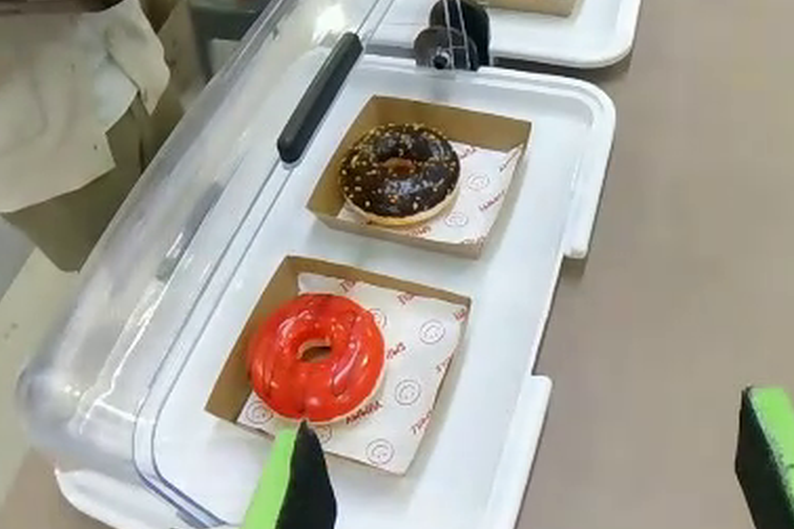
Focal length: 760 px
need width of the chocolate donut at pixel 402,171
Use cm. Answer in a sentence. The width across the chocolate donut at pixel 402,171 works out to 9.0 cm.
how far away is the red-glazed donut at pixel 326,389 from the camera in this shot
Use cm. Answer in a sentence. Looking through the camera, the red-glazed donut at pixel 326,389 is about 46.0 cm away.
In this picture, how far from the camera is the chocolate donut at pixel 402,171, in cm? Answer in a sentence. The range from the camera to the chocolate donut at pixel 402,171 is 57.8 cm.
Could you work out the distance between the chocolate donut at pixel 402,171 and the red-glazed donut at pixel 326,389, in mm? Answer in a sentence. The actual distance between the chocolate donut at pixel 402,171 and the red-glazed donut at pixel 326,389 is close to 188 mm.
